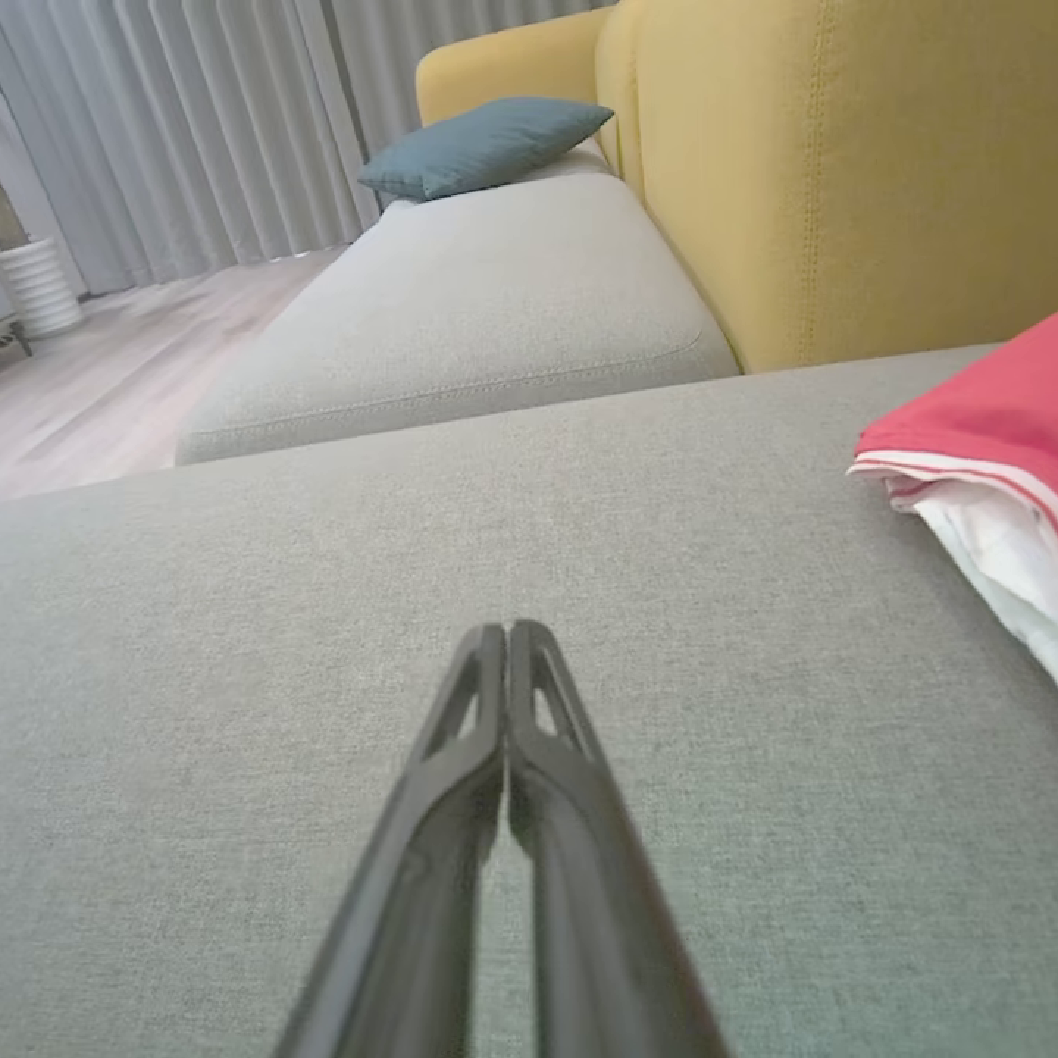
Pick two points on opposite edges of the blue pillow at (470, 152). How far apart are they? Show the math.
Actual size ~ 54.2 cm
Edges: (376, 189), (594, 104)
Size in the image = sqrt((594 - 376)**2 + (189 - 104)**2) = 234 px
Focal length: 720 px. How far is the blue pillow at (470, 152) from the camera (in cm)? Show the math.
Distance from the camera = focal length * actual size / size in the image = 720 * 54.2 / 234 = 166.8 cm
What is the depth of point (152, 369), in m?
2.325
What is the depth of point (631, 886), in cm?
6.3
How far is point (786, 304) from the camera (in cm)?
57.5
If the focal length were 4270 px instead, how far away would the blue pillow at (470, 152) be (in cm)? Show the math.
Distance from the camera = focal length * actual size / size in the image = 4270 * 54.2 / 234 = 989.0 cm
